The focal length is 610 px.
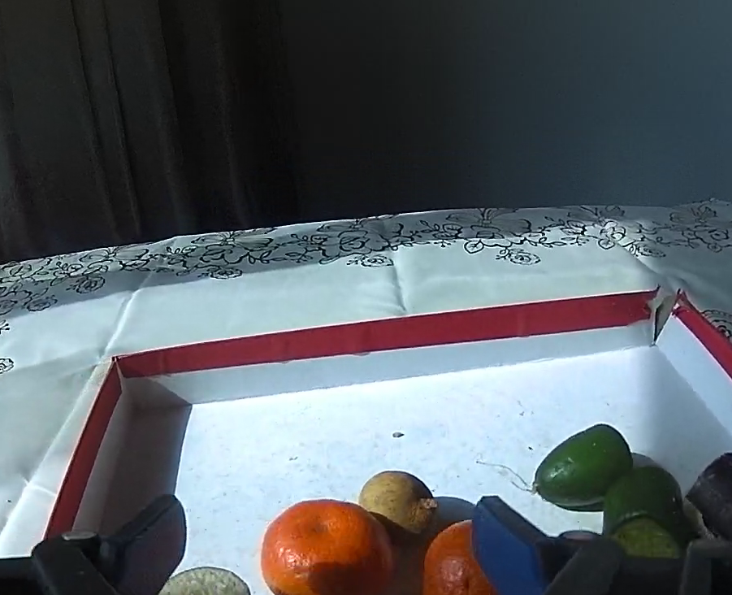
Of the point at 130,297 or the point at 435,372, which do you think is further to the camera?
the point at 130,297

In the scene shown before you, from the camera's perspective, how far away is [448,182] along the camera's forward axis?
48.66 inches

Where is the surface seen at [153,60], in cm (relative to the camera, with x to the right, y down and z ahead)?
(-31.8, -36.9, 83.9)

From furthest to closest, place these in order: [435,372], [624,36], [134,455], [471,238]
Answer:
[624,36] → [471,238] → [435,372] → [134,455]

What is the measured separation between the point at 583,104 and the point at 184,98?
76.2 cm

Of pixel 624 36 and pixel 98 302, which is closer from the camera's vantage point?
pixel 98 302

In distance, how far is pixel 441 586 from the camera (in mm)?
157

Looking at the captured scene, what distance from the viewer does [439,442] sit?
0.280 metres

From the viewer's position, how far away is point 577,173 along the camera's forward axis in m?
1.166

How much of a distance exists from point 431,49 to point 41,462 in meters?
1.081

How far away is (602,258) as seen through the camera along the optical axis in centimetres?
47.5

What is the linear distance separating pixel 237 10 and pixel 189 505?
1108mm

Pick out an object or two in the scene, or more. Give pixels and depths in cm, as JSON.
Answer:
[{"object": "red tray", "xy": [379, 330], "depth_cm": 32.1}]

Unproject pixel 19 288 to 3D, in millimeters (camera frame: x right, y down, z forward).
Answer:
(-317, -14, 493)

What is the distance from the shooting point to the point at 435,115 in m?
1.187

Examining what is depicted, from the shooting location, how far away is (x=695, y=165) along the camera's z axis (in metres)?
1.093

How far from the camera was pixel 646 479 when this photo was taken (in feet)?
0.684
